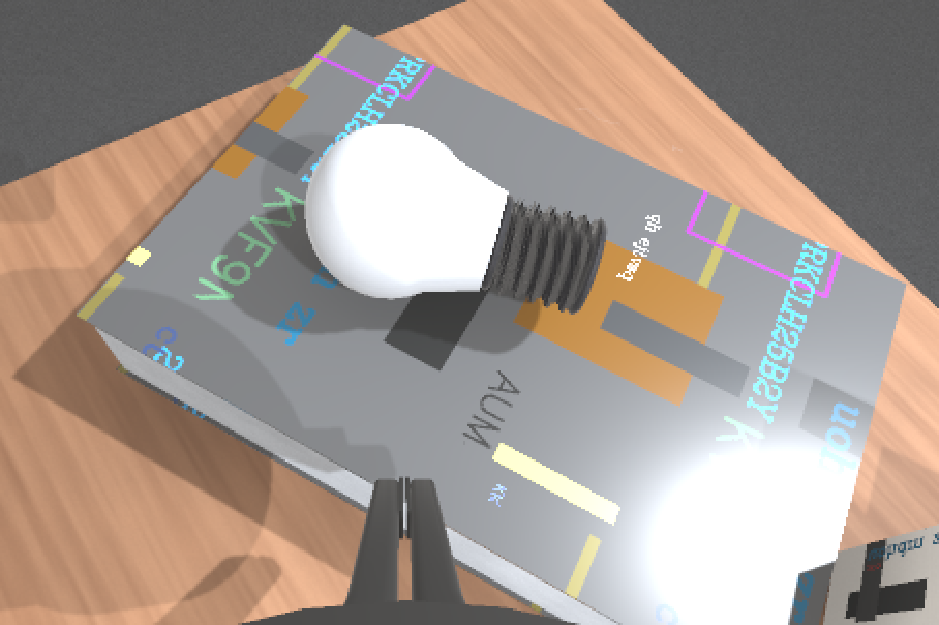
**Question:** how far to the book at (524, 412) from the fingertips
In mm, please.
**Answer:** 44 mm

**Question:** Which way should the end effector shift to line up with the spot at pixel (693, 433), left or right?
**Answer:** right

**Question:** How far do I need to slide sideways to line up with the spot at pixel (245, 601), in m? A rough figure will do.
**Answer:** left by 0.04 m

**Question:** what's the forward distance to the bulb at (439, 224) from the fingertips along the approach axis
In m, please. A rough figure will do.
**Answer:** 0.02 m

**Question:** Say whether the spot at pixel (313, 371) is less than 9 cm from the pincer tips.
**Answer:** yes

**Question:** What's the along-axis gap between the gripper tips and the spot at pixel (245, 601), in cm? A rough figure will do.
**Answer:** 2 cm

